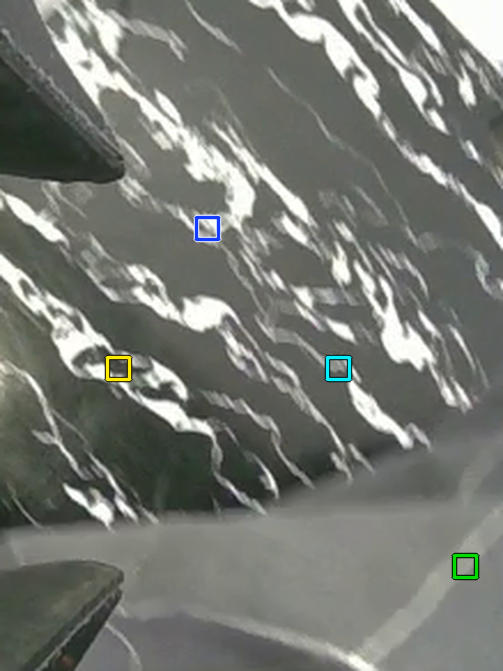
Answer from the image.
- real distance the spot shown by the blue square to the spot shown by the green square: 37.9cm
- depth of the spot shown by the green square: 17.4cm
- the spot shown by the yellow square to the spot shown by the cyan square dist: 14.1cm
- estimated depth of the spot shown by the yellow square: 48.3cm
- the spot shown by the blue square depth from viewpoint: 53.1cm
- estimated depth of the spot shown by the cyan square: 54.9cm
